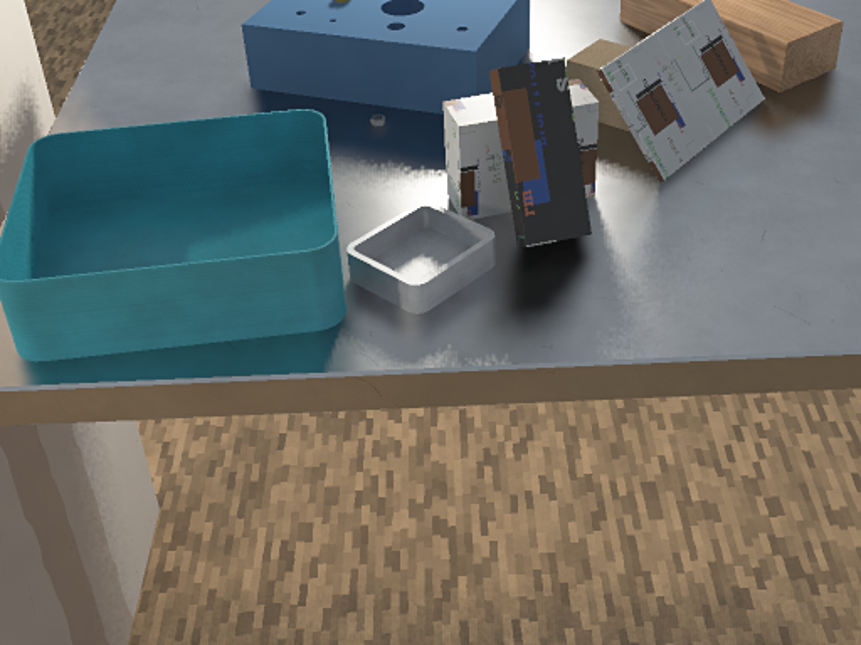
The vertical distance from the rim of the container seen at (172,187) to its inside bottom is 5.6 cm.
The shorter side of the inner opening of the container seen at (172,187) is 17.4 cm.
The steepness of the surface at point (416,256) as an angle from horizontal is 0 degrees.
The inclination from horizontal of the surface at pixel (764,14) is 0 degrees.
